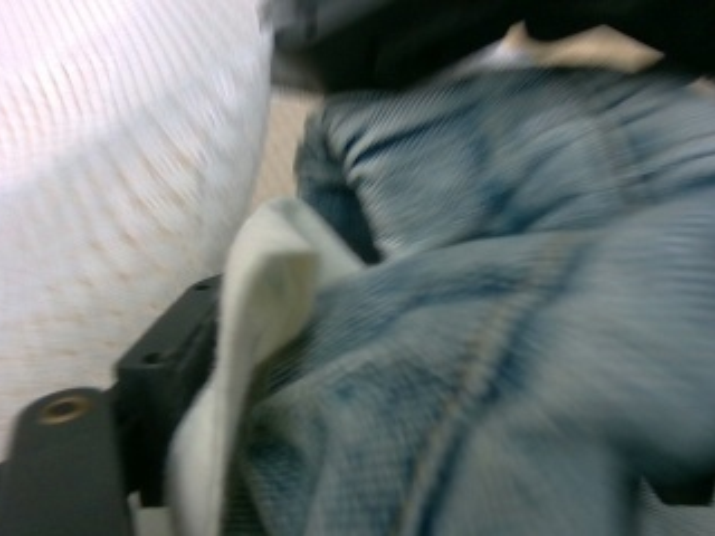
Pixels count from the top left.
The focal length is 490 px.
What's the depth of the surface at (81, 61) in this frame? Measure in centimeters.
The surface at (81, 61) sits about 24.7 centimeters away.
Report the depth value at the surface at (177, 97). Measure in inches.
About 9.6 inches.
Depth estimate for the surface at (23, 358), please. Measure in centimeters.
17.5 centimeters from the camera.
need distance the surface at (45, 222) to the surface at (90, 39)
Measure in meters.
That's roughly 0.115 meters.
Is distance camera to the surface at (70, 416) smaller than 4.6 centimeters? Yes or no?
no
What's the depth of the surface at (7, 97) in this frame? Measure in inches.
I'd estimate 9.1 inches.
